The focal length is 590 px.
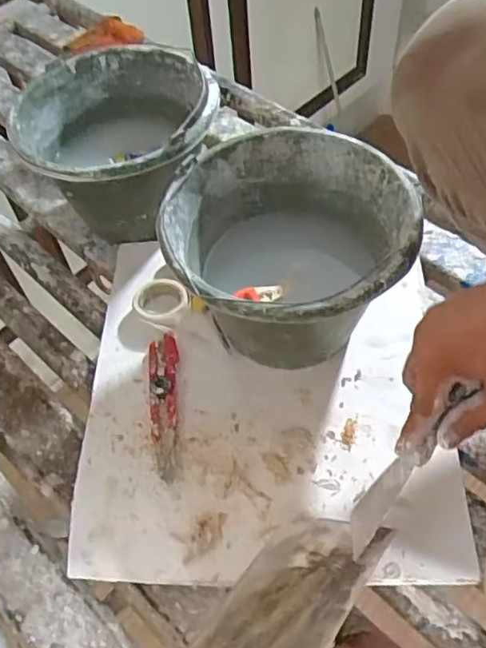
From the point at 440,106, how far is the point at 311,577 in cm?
36.0

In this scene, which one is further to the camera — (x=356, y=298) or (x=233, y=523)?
(x=233, y=523)

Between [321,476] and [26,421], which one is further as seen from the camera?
[26,421]

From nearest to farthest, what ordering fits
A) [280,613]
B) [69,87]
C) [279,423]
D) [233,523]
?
[280,613]
[233,523]
[279,423]
[69,87]

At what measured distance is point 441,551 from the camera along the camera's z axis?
533mm

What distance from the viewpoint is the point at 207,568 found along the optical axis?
535mm

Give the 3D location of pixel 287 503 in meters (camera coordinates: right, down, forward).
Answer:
(0.043, 0.175, 0.570)

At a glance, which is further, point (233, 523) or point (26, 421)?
point (26, 421)

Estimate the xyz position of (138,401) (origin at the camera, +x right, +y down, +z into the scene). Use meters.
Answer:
(-0.114, 0.085, 0.640)

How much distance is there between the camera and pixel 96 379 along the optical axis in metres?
0.656

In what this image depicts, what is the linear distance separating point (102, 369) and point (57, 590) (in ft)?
0.752

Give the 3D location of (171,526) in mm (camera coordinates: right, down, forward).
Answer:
(-68, 194, 559)

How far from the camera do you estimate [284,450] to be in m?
0.589

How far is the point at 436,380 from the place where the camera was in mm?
383

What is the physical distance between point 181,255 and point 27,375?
0.266m

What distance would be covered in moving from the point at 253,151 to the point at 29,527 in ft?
1.485

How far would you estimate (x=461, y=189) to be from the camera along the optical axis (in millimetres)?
448

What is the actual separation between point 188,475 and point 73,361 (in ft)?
0.690

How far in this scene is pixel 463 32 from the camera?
0.402 m

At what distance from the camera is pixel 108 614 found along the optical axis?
0.541 m

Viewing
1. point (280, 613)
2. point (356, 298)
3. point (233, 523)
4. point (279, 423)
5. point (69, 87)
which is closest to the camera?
point (280, 613)

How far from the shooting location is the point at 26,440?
65.0cm

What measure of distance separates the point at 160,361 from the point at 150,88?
37.0cm
